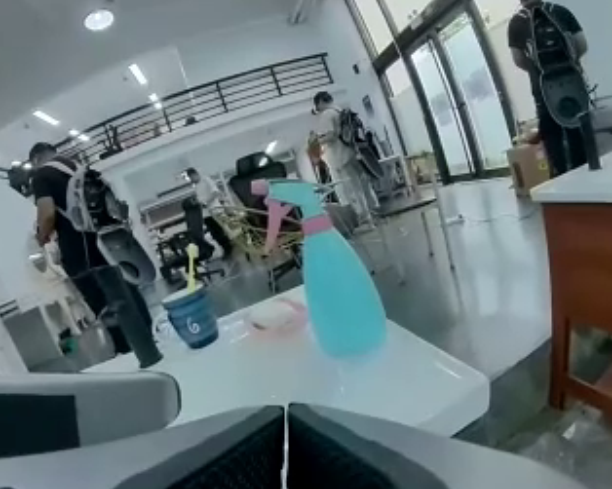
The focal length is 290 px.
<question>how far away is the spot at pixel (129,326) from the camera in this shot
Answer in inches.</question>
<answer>It's 16.7 in away.</answer>
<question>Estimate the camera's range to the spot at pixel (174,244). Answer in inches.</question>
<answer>It's 147.2 in away.</answer>
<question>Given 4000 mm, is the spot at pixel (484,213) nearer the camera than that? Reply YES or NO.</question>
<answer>YES</answer>
